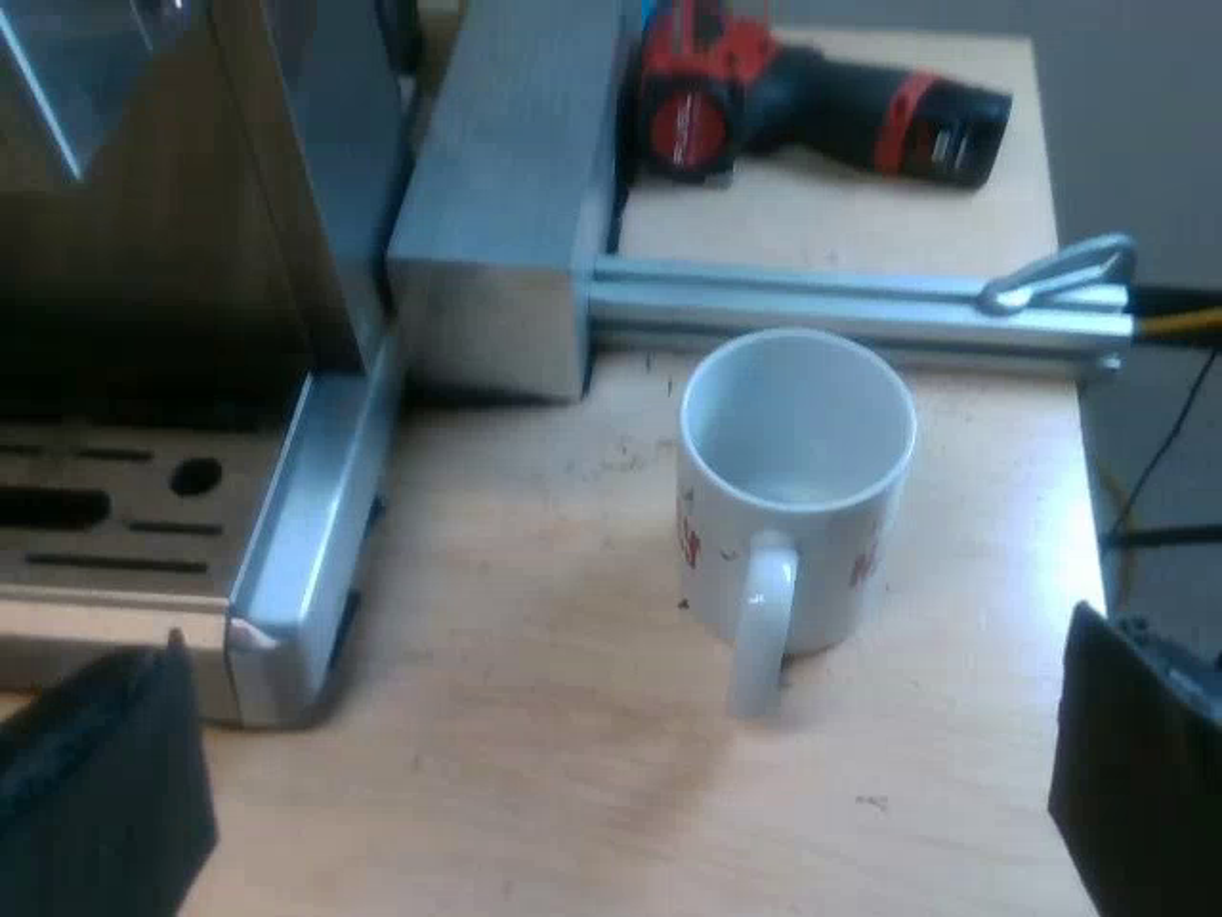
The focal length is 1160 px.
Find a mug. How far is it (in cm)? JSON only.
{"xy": [793, 478], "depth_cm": 47.4}
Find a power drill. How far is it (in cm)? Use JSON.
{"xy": [821, 106], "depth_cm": 62.1}
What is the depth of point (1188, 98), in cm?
135.0
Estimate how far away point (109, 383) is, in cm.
47.1
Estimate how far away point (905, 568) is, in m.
0.474
